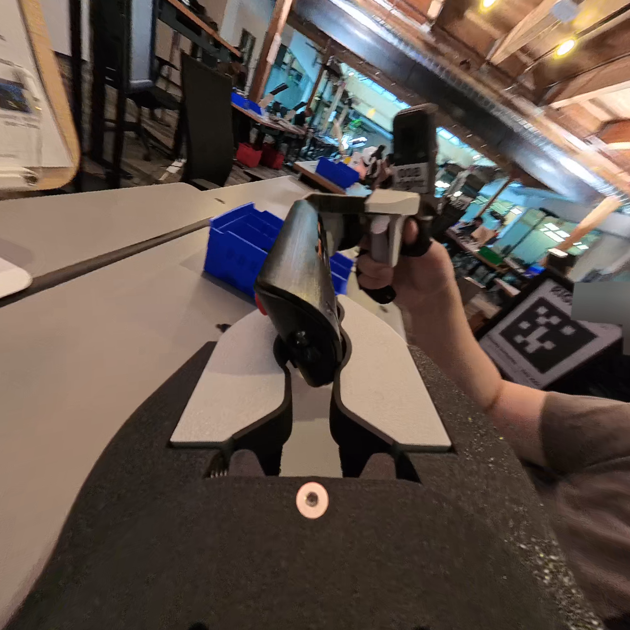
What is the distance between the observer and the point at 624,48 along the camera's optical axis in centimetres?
312.7

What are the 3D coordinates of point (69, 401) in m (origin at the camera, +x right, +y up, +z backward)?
(-0.232, -0.082, -0.250)

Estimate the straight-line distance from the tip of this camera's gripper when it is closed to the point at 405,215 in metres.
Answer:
0.123

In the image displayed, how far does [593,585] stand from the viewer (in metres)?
0.251

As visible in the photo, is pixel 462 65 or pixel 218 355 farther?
pixel 462 65

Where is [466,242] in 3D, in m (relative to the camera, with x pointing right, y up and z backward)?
(2.566, 1.226, -4.479)

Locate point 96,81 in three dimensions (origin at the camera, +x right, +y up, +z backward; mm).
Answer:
(-1493, 1594, -1804)

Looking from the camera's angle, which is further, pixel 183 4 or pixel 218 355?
pixel 183 4

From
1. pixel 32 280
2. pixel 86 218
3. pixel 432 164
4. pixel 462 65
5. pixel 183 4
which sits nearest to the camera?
pixel 432 164

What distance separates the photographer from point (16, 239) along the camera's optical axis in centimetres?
35.5

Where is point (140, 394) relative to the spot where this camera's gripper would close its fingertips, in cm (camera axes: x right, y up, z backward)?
(-18.7, -9.4, -14.0)

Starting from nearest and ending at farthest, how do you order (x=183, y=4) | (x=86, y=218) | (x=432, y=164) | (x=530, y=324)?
(x=432, y=164), (x=86, y=218), (x=530, y=324), (x=183, y=4)

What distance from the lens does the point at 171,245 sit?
513mm

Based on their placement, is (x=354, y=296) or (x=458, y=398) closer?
(x=458, y=398)

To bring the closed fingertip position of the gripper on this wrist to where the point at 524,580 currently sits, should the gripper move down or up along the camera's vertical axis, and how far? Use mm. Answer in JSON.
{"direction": "down", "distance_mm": 49}

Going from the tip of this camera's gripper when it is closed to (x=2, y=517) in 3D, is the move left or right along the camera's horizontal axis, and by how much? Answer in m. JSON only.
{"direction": "left", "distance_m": 0.215}

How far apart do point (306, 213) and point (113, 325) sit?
313mm

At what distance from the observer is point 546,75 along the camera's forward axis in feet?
13.491

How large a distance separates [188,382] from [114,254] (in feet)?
1.508

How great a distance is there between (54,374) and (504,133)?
6758 mm

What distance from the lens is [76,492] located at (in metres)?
0.209

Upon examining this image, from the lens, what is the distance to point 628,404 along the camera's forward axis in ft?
1.059

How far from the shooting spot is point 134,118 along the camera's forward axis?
3.313 metres

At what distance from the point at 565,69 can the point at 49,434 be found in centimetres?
645.9

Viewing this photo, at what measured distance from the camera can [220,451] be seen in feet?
0.202

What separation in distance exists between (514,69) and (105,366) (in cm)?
652.7

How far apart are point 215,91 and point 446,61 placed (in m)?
5.038
